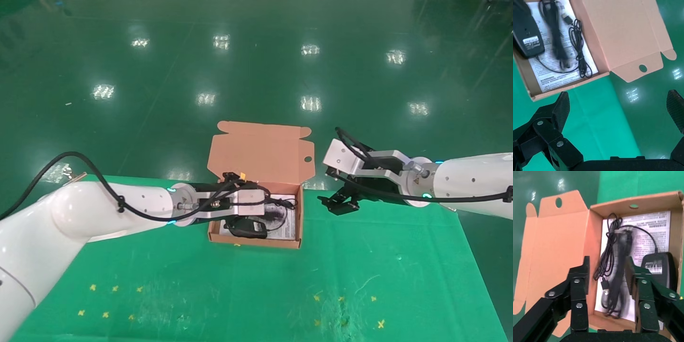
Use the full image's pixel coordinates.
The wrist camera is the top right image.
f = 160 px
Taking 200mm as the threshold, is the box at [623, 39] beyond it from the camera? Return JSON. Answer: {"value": true}
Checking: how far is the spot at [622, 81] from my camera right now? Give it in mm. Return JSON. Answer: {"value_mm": 465}
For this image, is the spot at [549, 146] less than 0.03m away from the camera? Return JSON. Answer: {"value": false}
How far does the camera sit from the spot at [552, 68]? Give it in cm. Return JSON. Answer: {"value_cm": 37.5}
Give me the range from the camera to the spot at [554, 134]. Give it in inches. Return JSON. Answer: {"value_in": 3.5}
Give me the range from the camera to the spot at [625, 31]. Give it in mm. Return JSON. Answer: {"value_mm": 406}
